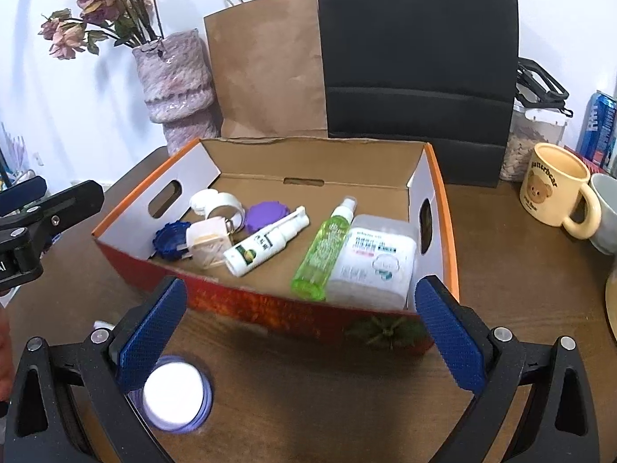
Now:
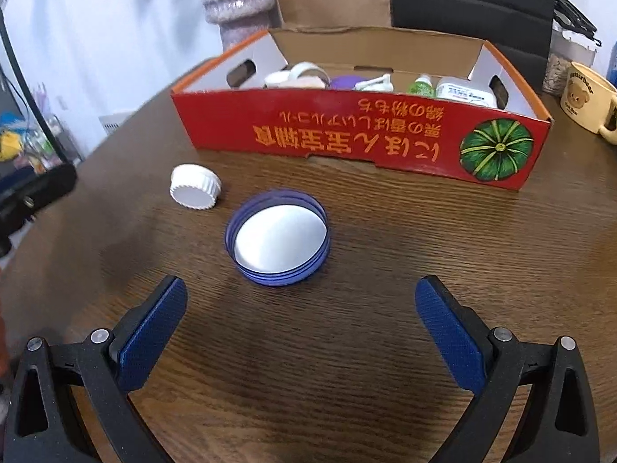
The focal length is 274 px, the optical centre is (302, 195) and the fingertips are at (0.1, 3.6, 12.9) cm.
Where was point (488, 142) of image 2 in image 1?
[370, 329]
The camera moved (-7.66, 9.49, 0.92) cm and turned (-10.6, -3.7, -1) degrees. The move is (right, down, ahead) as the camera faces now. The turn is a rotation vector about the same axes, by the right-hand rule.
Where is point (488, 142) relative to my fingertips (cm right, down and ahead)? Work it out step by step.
Same point in image 1: (370, 329)
Lens distortion: too large to triangulate
Depth ~ 15.9 cm
Right of the camera ~ 13.2 cm
Down from the camera ~ -3.8 cm
Offset = (right, down, depth) - fingertips = (13.2, -3.8, 15.9) - (0.1, 3.6, 12.9) = (13.1, -7.4, 3.0) cm
If I closed now, would that point be between the fingertips? no
